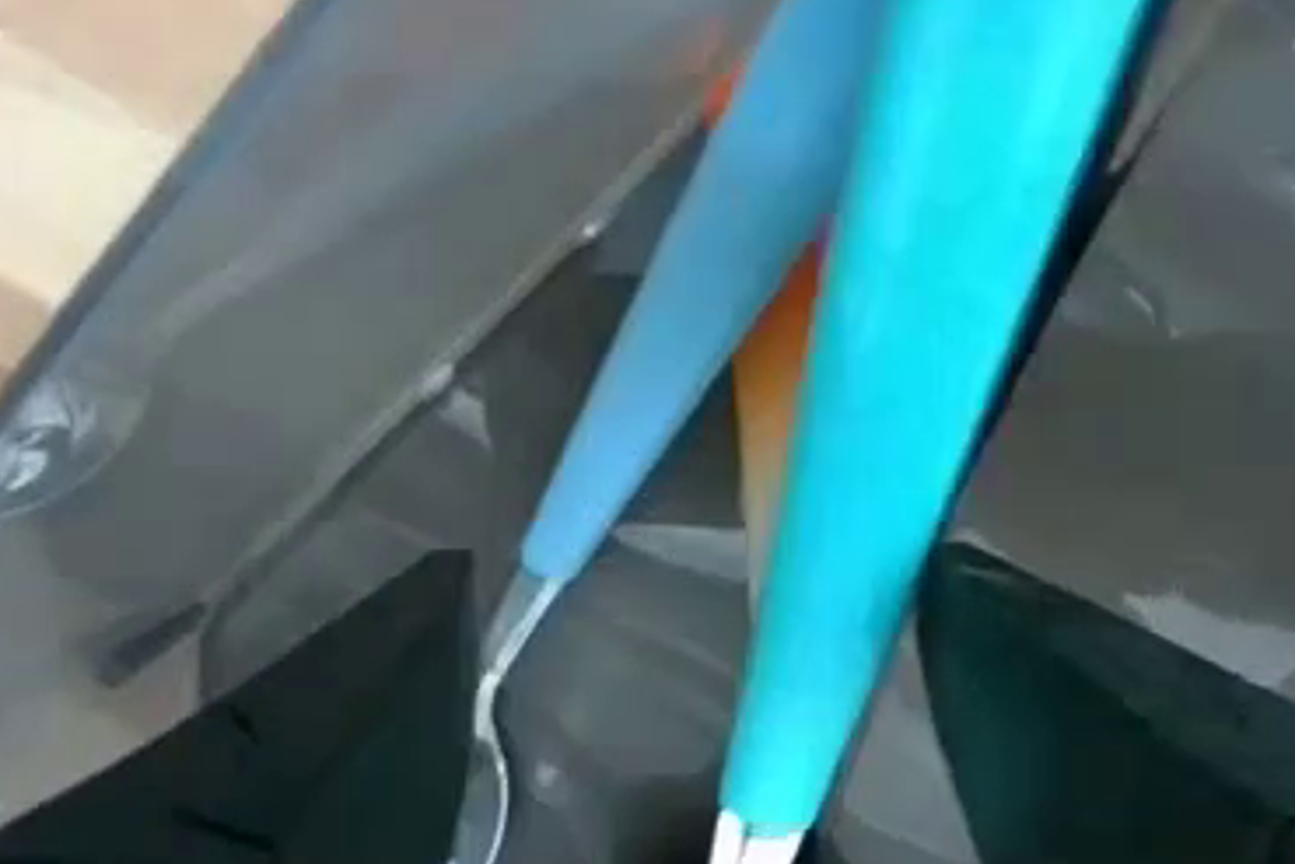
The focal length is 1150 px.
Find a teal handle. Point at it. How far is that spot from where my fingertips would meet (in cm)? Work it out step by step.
Where the fingertips would meet: at (723, 612), depth ≈ 10.9 cm
Teal handle: at (754, 208), depth ≈ 12.2 cm
Forward = object depth − fingertip depth = 12.2 − 10.9 = 1.3 cm
Right of the fingertips ≈ 0.5 cm
Down from the fingertips ≈ -4.1 cm
Straight-line distance = √(forward² + right² + down²) = √(1.3² + 0.5² + (-4.1)²) = 4.3 cm
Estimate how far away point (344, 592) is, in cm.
16.0
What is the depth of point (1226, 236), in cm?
12.7
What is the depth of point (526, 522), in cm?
14.9
